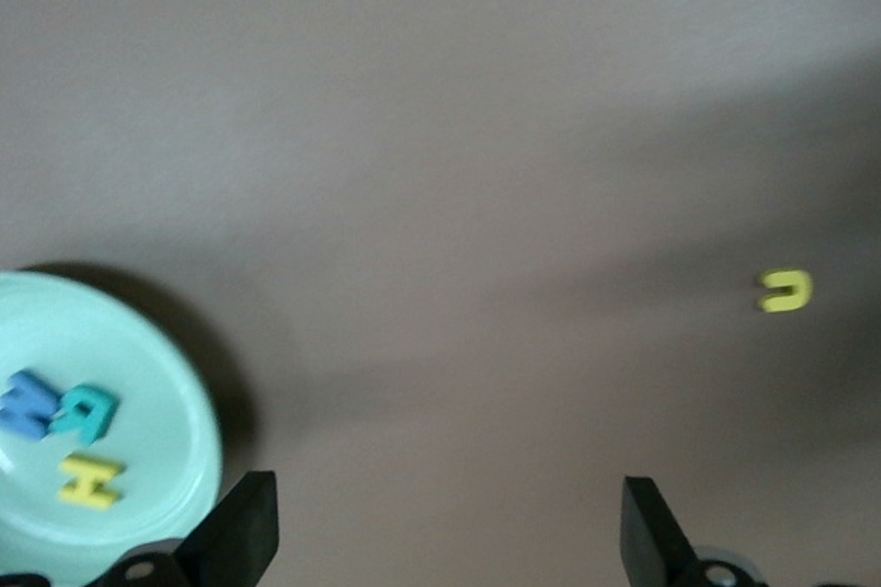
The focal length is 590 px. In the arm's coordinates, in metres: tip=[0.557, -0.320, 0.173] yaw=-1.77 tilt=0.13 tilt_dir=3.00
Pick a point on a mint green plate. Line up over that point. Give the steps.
Mint green plate: pixel (68, 334)
Going straight down, the gripper lands at: (467, 323)
Gap right in the picture ≈ -0.230 m
Gap up in the picture ≈ -0.001 m
Picture right, in the arm's axes = (cos(yaw), sin(yaw)) = (cos(-1.77), sin(-1.77)) = (-0.198, -0.980)
Picture up, in the arm's axes = (-sin(yaw), cos(yaw)) = (0.980, -0.198)
Move = gap right * picture right + gap up * picture up = -0.230 * (-0.198, -0.980) + (-0.001) * (0.980, -0.198) = (0.045, 0.226) m
Goal = tip + move = (0.557, -0.320) + (0.045, 0.226) = (0.602, -0.094) m
Distance to move = sqrt(0.045^2 + 0.226^2) = 0.230 m
Lined up already (within 0.02 m)? 0.230 >= 0.02, so no
